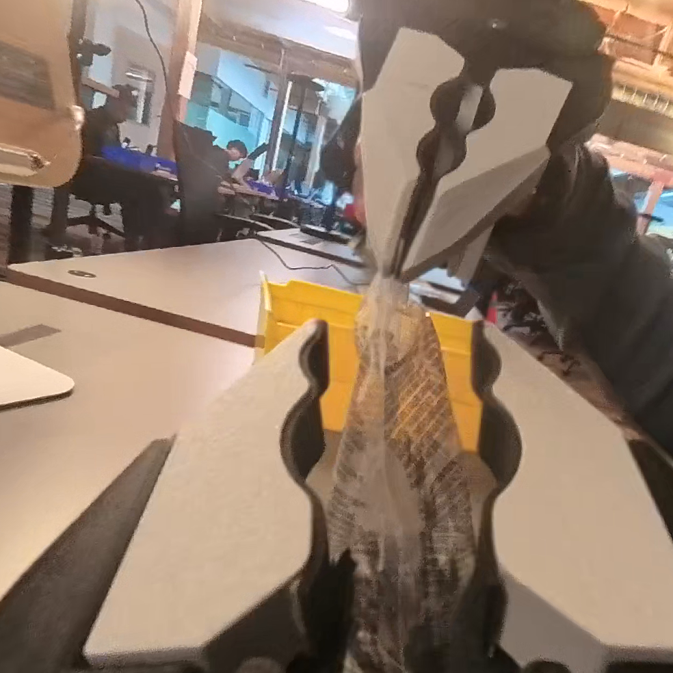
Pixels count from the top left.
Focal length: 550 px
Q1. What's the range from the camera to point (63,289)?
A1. About 768 millimetres.

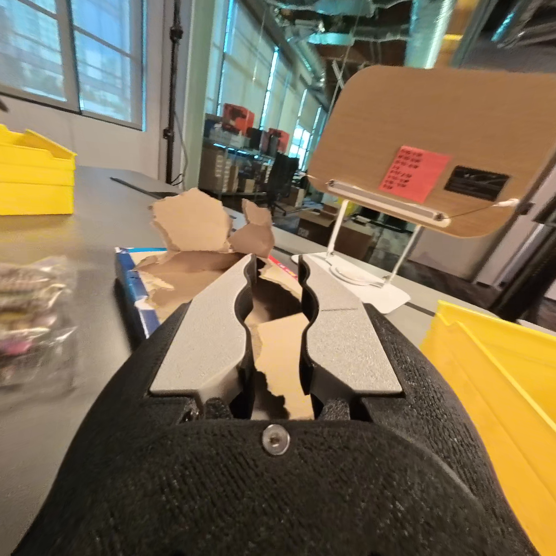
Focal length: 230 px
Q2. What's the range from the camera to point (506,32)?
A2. About 2207 millimetres.

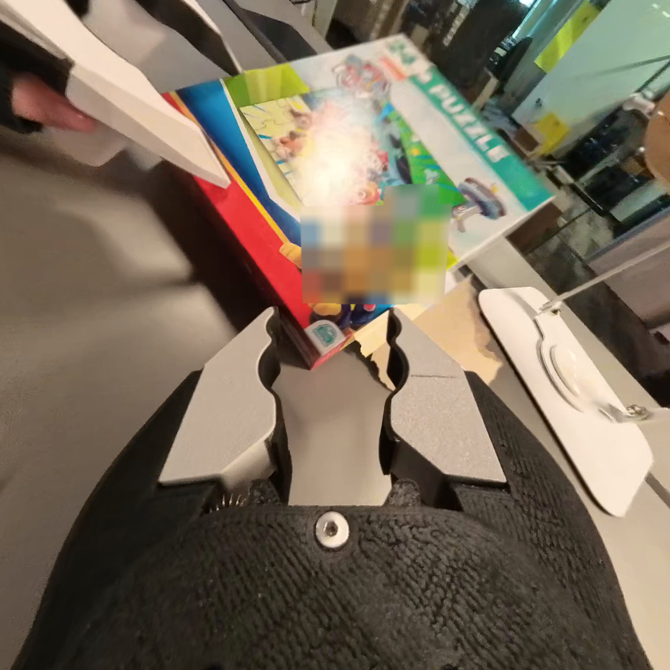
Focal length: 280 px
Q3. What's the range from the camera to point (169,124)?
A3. About 121 millimetres.

